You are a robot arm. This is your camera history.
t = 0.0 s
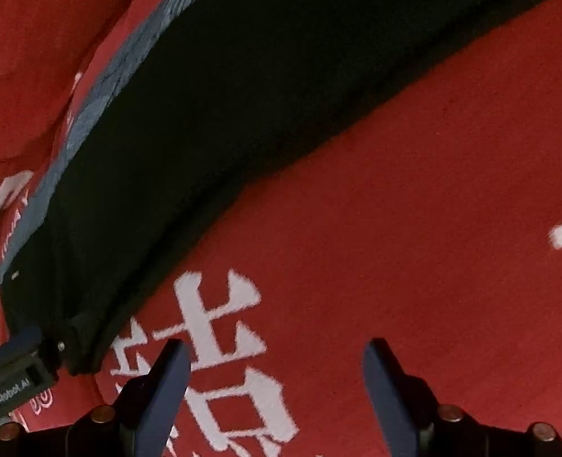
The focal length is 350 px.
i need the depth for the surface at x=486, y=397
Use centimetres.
12.0

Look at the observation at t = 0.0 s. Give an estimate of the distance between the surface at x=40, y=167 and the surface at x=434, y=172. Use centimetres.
49.3

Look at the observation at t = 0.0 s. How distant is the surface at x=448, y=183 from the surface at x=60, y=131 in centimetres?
42.5

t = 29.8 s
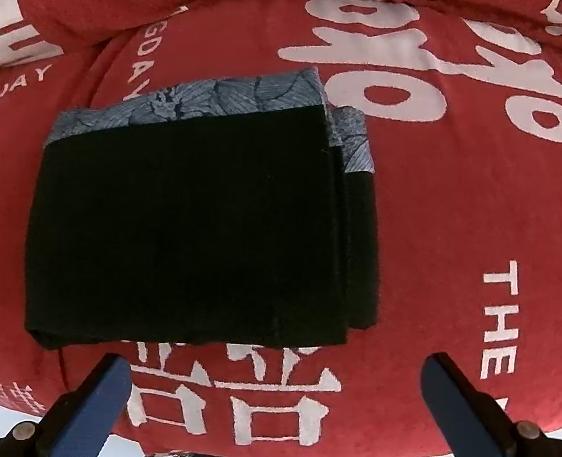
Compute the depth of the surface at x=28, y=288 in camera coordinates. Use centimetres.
23.2

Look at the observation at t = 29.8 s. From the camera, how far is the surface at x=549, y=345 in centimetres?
24.5

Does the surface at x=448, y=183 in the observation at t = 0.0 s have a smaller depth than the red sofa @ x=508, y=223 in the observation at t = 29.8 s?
yep

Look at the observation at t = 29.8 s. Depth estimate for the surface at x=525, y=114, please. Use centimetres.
29.1

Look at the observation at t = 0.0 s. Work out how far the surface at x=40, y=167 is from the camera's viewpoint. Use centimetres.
40.2

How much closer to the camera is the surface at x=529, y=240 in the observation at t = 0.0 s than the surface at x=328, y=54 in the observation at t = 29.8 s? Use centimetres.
21.2

